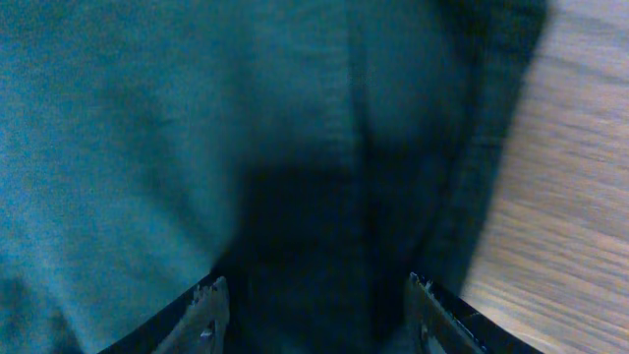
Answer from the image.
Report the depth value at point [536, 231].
Looks like 13.2cm.

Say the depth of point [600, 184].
About 12.7cm from the camera.

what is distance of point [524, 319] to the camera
Its depth is about 13.2cm.

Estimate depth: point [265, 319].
Point [265, 319] sits about 11.7cm away.

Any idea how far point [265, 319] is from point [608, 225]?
Close to 13.9cm.

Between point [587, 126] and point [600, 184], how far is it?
Around 2.4cm, point to point.

